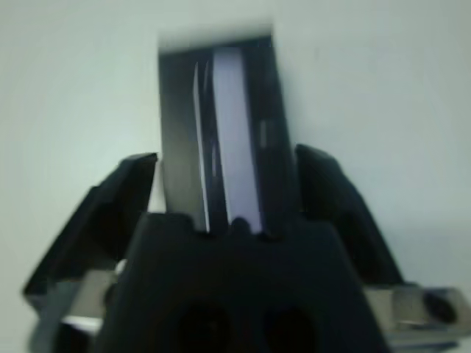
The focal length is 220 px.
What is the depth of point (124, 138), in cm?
13.5
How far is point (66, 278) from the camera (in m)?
0.06
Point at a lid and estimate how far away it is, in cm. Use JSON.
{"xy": [235, 132], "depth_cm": 10.1}
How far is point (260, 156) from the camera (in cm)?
9.8
